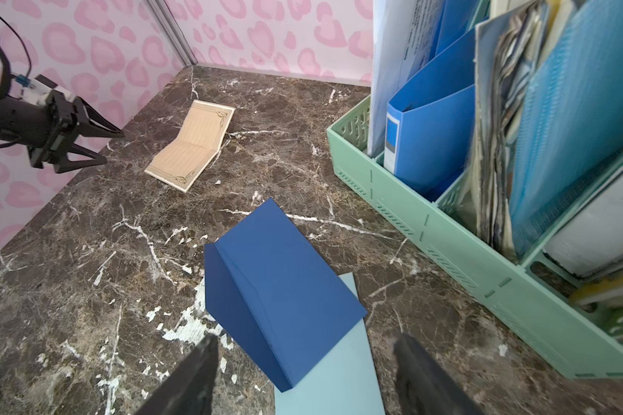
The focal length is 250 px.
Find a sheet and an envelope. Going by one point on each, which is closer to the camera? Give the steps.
Sheet: at (193, 145), depth ≈ 53.0 cm
Envelope: at (283, 290), depth ≈ 33.0 cm
Comparison: 33.0 < 53.0
Closer: envelope
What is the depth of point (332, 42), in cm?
50.9
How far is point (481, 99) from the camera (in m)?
0.17
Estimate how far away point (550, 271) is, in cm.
27.6
